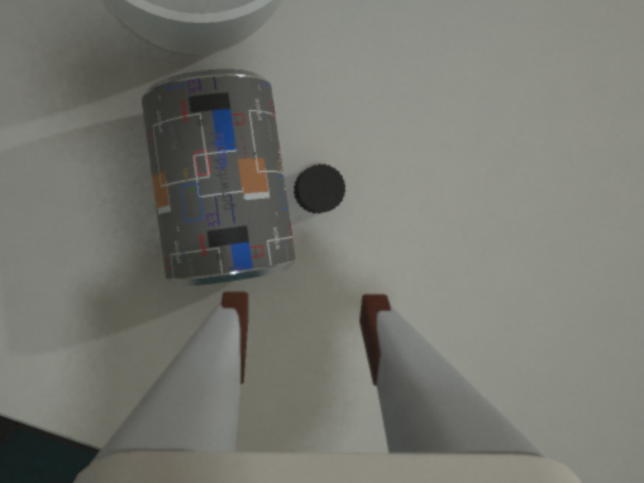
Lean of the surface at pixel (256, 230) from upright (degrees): 70°
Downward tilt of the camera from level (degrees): 76°
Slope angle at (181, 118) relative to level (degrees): 28°
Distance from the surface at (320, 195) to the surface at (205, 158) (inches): 4 in
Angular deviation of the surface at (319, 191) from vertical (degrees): 90°
